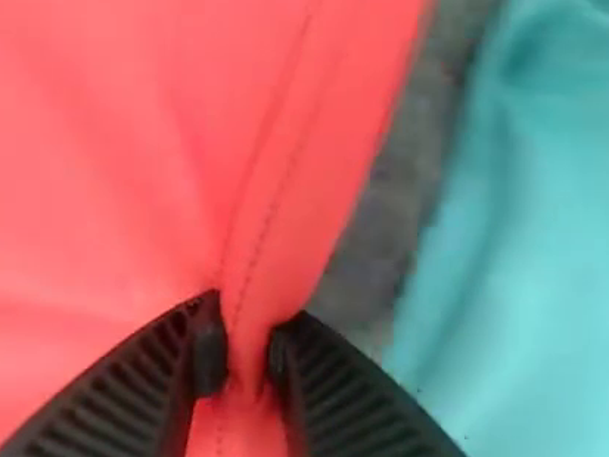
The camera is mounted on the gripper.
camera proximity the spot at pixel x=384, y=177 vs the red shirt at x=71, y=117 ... The red shirt at x=71, y=117
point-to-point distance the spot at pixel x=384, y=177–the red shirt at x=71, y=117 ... 7.6 cm
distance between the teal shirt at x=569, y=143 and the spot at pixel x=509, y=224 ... 2.3 cm
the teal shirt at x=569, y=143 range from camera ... 15.1 cm
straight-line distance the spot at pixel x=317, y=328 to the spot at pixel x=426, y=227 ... 6.1 cm
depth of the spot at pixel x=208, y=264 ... 15.1 cm
